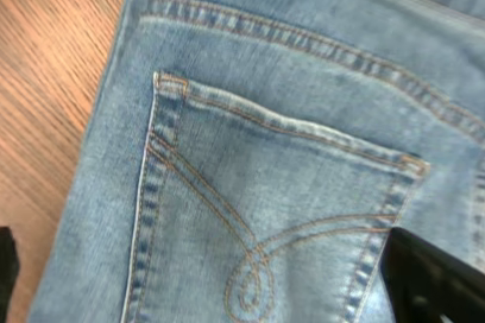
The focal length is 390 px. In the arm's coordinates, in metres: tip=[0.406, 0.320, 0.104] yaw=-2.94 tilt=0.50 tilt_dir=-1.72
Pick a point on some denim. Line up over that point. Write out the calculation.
Denim: pixel (333, 21)
Where the gripper would land: (161, 174)
Offset right in the image ≈ 0.099 m
Offset up in the image ≈ 0.087 m
Image right, in the arm's axes = (cos(yaw), sin(yaw)) = (cos(-2.94), sin(-2.94)) = (-0.980, -0.200)
Image up, in the arm's axes = (-sin(yaw), cos(yaw)) = (0.200, -0.980)
Move = offset right * image right + offset up * image up = 0.099 * (-0.980, -0.200) + 0.087 * (0.200, -0.980) = (-0.080, -0.105) m
New position = tip + move = (0.406, 0.320) + (-0.080, -0.105) = (0.326, 0.215) m
Distance to move = sqrt((-0.080)^2 + (-0.105)^2) = 0.132 m
Lined up before moving (within 0.02 m)? 0.132 >= 0.02, so no
